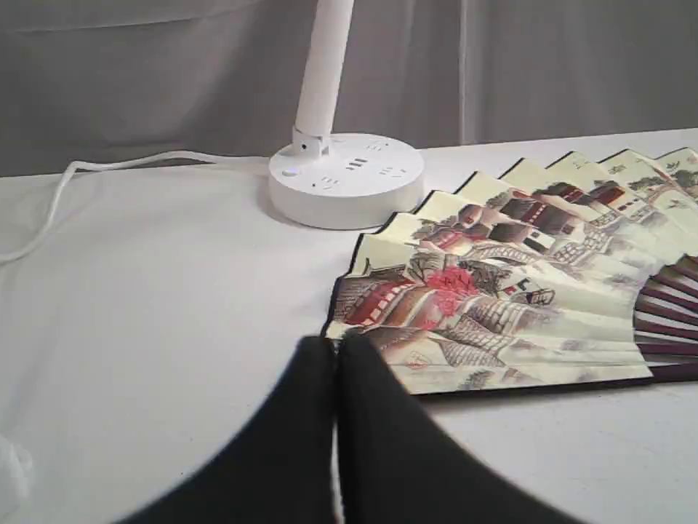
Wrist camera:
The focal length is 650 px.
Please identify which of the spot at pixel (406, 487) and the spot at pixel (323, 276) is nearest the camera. spot at pixel (406, 487)
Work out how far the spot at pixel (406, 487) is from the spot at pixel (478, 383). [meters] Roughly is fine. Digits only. 0.34
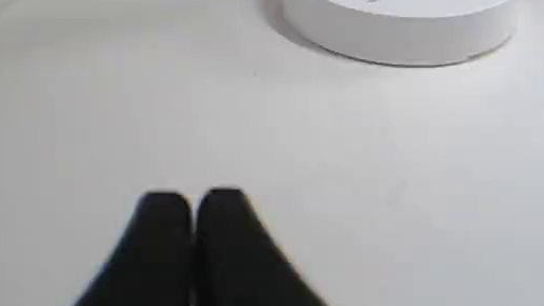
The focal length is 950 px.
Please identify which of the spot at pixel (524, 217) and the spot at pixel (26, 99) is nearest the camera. spot at pixel (524, 217)
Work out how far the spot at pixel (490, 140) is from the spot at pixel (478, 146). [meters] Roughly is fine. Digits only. 0.01
